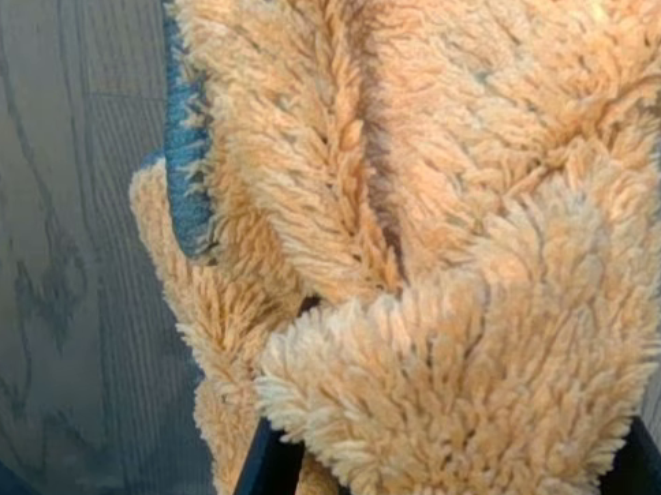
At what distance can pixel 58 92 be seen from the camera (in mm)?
409

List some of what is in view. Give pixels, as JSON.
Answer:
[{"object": "cloth", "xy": [441, 176]}]

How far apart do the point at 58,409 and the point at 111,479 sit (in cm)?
4.9

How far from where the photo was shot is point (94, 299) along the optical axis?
43.6 cm

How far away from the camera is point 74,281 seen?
43.5 cm

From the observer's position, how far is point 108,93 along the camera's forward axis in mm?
406

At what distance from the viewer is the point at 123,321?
0.44 metres

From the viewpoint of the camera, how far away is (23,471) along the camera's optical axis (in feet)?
1.58

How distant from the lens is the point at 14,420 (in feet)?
1.54

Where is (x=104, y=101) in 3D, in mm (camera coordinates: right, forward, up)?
(-101, 408, 65)

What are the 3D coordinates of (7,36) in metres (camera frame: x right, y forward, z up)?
(-0.142, 0.402, 0.092)

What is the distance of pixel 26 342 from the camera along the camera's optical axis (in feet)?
1.47
